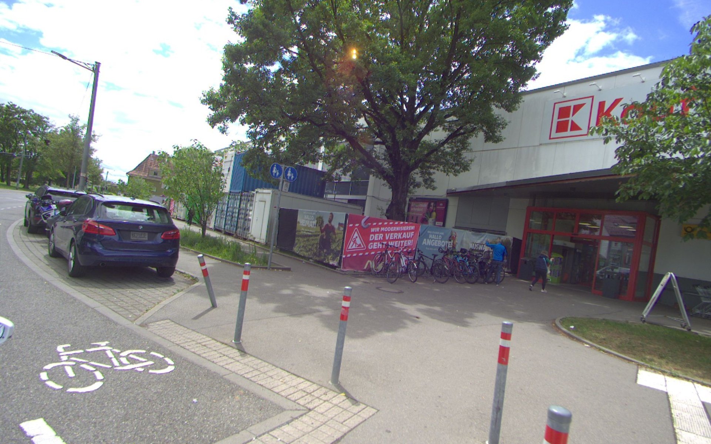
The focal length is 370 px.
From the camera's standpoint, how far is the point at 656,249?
1592 cm

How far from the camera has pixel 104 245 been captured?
259 inches

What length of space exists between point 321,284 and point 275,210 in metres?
10.7

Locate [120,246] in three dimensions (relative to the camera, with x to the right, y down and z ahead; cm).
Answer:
(-432, 27, 669)

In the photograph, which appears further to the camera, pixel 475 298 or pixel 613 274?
pixel 613 274

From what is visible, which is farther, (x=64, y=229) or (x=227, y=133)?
(x=227, y=133)

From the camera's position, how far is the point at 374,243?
1355cm

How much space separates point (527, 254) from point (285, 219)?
44.7 ft

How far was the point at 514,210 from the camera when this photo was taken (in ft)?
70.2

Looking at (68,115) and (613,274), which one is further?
(68,115)

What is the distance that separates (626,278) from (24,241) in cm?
2131

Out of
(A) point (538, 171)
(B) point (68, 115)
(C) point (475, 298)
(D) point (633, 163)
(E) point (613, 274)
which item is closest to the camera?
(D) point (633, 163)

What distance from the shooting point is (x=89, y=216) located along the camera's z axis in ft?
21.9

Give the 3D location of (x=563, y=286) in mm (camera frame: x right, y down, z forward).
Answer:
(9710, 2482, 17174)

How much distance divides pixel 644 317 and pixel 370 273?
8.10m

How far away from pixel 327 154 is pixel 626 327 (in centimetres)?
2185

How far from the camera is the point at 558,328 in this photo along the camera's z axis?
779 cm

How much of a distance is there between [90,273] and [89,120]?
18.3 metres

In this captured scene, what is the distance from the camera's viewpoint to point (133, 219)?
8.23 meters

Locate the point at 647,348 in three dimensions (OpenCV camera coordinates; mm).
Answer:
(5237, 2021, 6584)

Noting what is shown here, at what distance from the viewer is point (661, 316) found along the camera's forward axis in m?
11.6

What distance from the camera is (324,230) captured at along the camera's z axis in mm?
13897

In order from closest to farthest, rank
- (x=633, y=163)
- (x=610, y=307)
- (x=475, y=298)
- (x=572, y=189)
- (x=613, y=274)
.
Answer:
(x=633, y=163) → (x=475, y=298) → (x=610, y=307) → (x=613, y=274) → (x=572, y=189)
